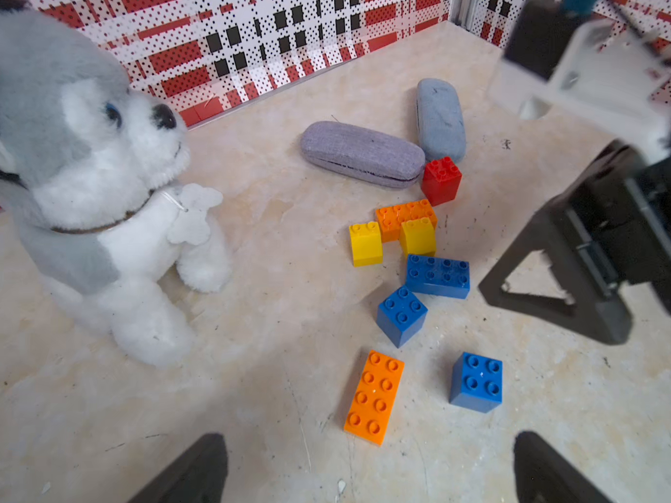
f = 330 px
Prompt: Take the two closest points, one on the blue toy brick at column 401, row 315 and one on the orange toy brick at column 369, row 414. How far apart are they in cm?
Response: 2

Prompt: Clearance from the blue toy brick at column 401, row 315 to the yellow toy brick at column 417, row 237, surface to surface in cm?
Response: 5

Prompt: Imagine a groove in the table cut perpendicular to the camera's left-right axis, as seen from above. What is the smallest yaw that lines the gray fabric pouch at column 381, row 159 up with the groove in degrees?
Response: 65

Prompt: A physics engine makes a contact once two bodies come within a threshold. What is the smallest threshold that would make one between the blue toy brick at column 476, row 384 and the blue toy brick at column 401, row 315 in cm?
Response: 4

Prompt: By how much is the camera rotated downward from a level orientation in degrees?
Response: 55

